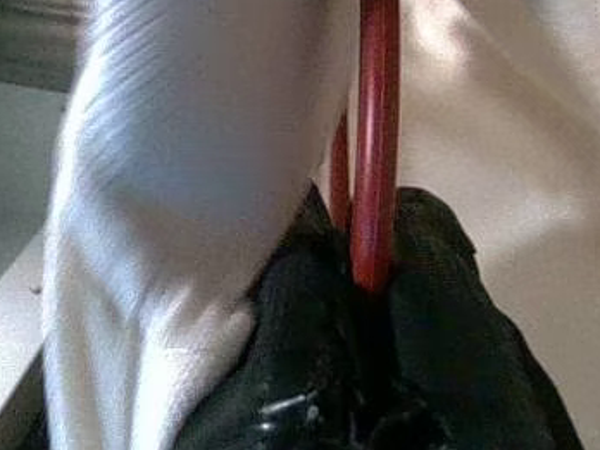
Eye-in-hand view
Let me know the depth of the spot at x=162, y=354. 7.2 centimeters
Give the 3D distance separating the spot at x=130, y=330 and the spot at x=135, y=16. 3.2 centimeters
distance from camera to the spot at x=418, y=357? 6.5 centimeters
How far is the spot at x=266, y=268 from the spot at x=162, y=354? 1.4 centimeters
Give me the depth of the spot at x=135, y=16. 6.2 centimeters
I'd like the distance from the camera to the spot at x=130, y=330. 7.3 centimeters
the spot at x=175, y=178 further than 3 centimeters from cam yes
